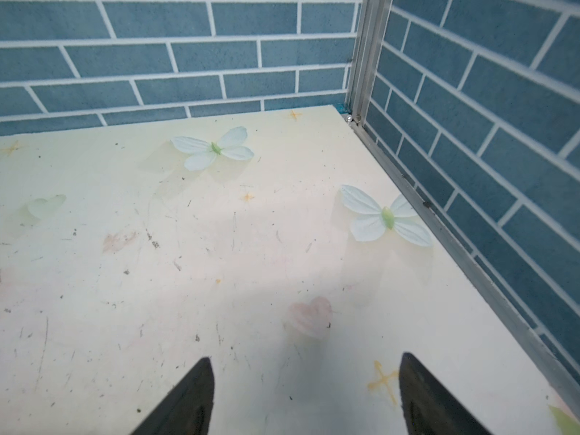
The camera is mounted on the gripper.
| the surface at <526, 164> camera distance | 221mm |
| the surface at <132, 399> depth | 162mm |
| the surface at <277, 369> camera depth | 174mm |
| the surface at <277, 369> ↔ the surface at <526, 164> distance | 280mm |
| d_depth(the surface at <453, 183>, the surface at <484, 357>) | 127mm |
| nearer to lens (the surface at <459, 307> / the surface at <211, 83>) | the surface at <459, 307> |
